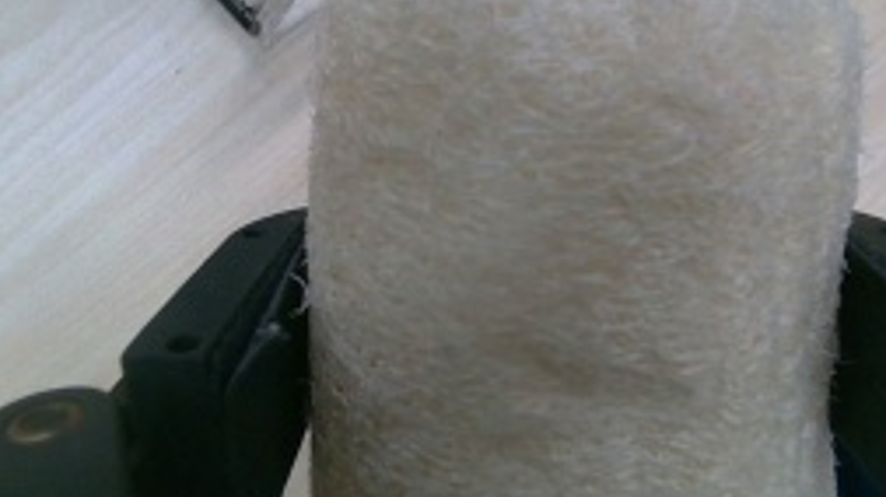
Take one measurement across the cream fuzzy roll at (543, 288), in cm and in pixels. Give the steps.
Real size ≈ 5.4 cm
Edge pixels: (313, 288), (835, 288)
Size in the image = 835 - 313 = 522 px
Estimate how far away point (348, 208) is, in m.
0.075
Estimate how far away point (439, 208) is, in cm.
7.2
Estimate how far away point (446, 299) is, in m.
0.073
